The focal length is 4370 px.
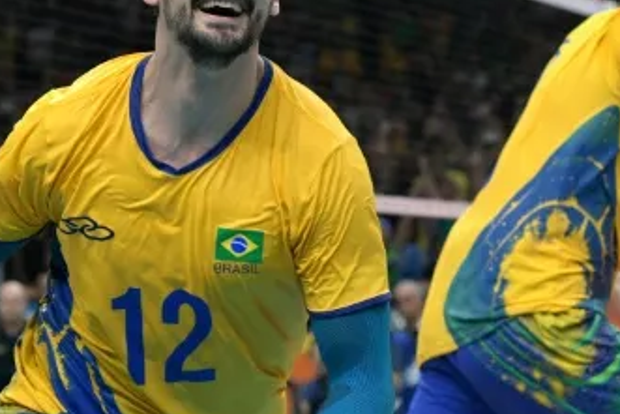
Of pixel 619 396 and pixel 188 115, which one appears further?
pixel 619 396

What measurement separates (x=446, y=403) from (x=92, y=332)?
3.44 metres

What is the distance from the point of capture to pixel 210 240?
790cm

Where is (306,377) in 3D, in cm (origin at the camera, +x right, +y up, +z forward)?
(-3, -126, 3231)

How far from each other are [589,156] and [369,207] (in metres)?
3.36

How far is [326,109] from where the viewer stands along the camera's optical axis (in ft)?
27.4

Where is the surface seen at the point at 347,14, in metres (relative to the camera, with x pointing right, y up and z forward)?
(0.31, 1.59, 35.91)

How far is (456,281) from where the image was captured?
11.6 m

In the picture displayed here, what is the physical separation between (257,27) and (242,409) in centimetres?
87

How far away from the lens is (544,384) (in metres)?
11.2

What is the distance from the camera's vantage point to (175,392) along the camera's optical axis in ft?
26.9

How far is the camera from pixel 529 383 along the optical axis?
1122 centimetres

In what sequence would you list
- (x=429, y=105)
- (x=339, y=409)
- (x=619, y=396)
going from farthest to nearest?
(x=429, y=105), (x=619, y=396), (x=339, y=409)

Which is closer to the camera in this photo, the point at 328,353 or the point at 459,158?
the point at 328,353

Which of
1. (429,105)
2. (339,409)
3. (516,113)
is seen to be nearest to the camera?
(339,409)

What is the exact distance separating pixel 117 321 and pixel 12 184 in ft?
1.10

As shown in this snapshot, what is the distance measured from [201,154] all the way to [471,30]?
20.4 m

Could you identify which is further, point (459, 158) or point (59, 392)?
point (459, 158)

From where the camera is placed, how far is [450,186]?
27454mm

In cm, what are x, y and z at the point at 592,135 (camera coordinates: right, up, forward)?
(73, 18, 1124)

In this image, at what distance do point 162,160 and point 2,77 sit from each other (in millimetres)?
17574

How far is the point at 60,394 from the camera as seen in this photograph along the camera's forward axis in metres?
8.37

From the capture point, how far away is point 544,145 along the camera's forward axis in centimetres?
1142
